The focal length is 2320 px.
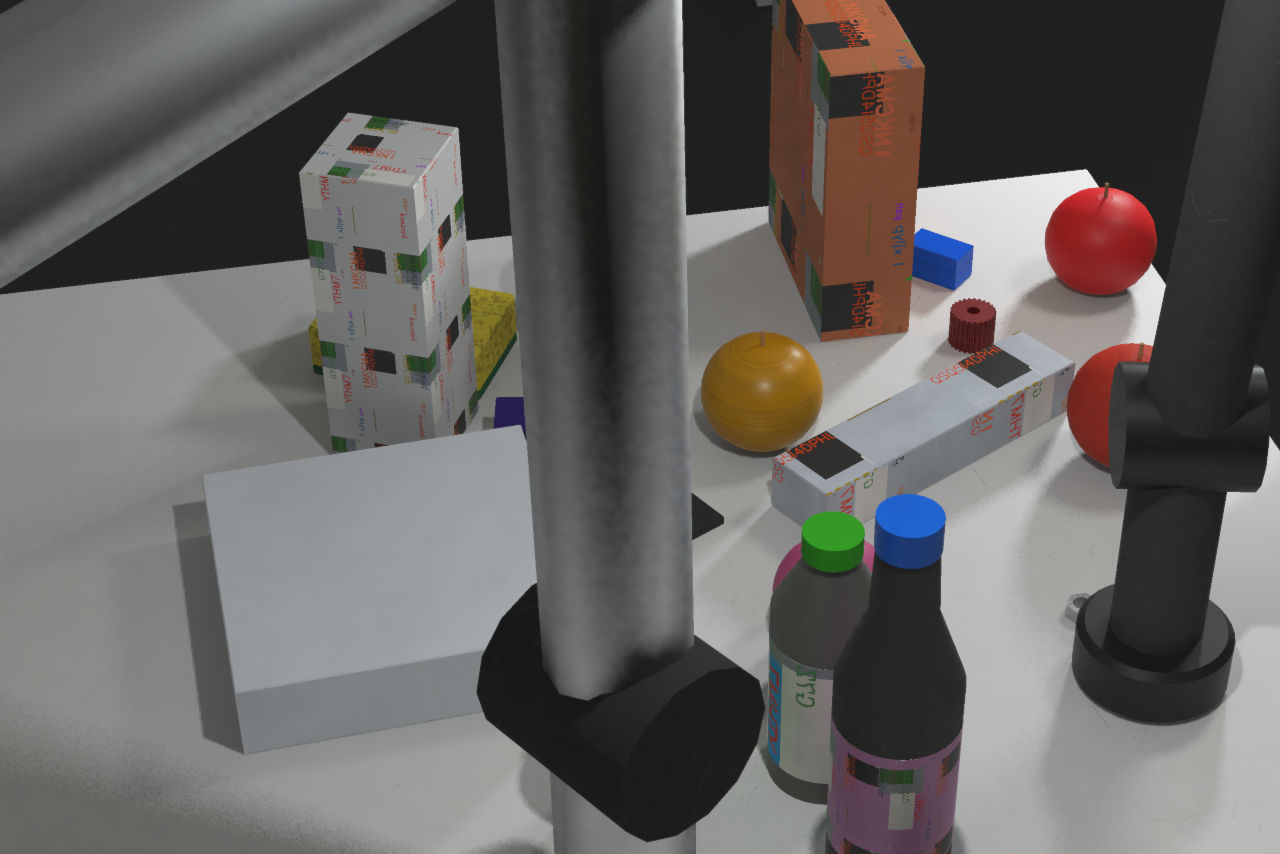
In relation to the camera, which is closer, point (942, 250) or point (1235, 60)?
point (1235, 60)

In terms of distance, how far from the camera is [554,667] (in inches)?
36.70

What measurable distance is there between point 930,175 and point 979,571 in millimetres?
2222

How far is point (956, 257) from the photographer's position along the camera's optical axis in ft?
5.042

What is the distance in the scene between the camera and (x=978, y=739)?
120.9 centimetres

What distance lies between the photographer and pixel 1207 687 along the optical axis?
1205mm

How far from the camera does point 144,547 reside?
1.347 metres

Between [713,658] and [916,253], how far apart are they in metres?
0.668

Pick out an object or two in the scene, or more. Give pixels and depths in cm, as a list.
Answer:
- box (845, 161): 142.5 cm
- block (941, 259): 154.1 cm

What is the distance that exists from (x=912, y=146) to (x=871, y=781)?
0.508 metres

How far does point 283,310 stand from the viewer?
1.544m

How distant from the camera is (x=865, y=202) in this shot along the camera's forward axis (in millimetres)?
1445

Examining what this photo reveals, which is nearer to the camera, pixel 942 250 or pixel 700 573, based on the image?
pixel 700 573

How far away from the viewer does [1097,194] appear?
1517mm

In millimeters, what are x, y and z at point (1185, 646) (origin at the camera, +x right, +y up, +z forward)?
(284, -114, 1206)

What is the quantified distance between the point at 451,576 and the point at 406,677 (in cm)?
7.2

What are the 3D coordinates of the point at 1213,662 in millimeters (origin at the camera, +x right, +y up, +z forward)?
(297, -122, 1203)

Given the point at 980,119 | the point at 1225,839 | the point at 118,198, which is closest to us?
the point at 118,198
